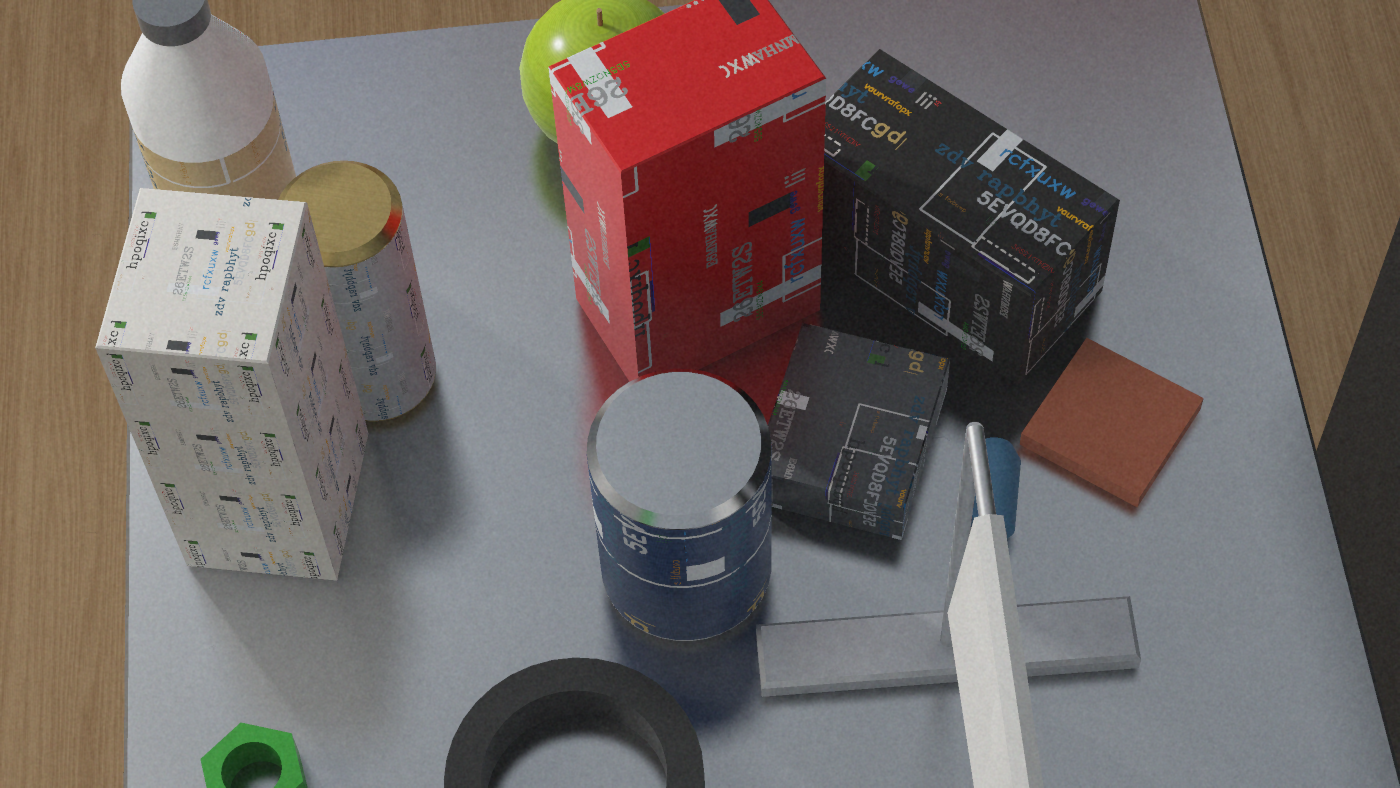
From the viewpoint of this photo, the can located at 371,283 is 109 cm away.
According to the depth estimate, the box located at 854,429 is 115 cm from the camera.
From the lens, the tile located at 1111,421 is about 117 cm away.
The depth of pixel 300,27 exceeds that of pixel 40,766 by 35 cm.
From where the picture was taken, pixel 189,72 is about 110 cm away.
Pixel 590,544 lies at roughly 115 cm from the camera.
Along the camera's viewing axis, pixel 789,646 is 111 cm out.
